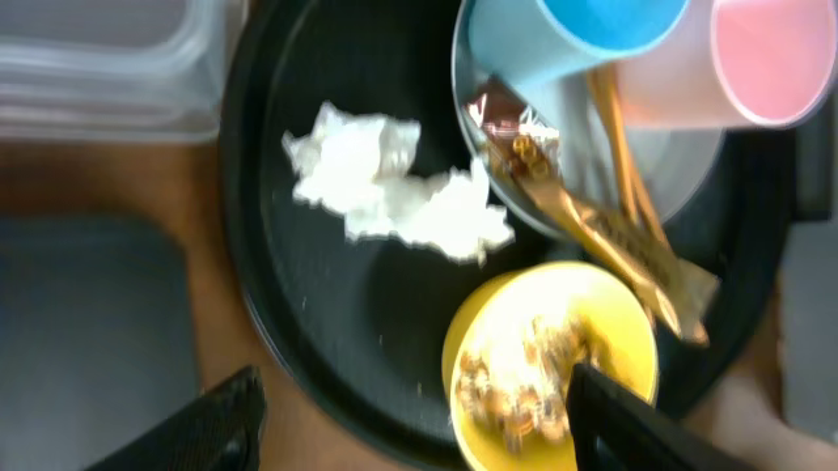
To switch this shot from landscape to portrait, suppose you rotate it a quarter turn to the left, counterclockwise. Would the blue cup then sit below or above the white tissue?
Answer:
Above.
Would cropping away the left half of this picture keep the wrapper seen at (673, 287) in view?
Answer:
Yes.
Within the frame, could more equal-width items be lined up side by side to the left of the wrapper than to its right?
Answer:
Yes.
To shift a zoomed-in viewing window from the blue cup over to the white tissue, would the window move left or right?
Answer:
Left.
